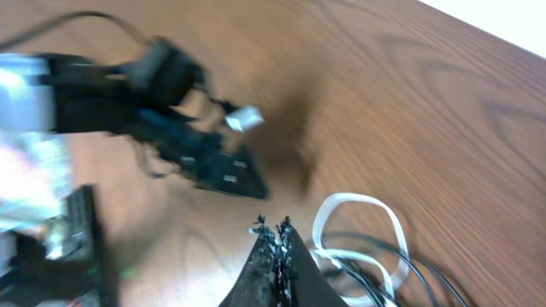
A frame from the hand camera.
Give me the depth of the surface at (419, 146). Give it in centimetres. 38.2
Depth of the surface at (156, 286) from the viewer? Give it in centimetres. 43.4
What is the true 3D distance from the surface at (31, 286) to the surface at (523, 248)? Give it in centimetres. 60.3
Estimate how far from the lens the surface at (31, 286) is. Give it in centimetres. 37.1
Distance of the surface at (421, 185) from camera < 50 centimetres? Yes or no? yes
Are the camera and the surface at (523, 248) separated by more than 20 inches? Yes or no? no
